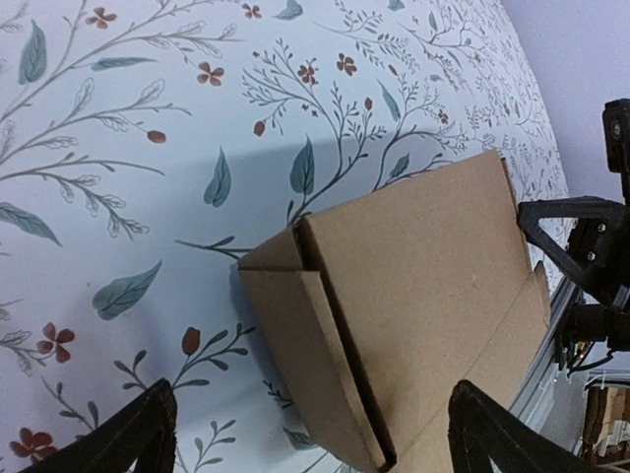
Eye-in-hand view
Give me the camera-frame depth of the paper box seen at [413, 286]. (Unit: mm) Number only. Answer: 118
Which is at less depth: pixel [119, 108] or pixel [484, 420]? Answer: pixel [484, 420]
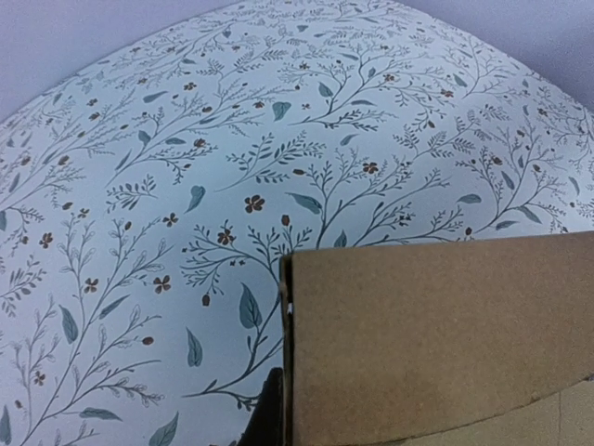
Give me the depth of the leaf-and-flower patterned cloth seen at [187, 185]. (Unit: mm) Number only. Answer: 259
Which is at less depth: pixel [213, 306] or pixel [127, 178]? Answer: pixel [213, 306]
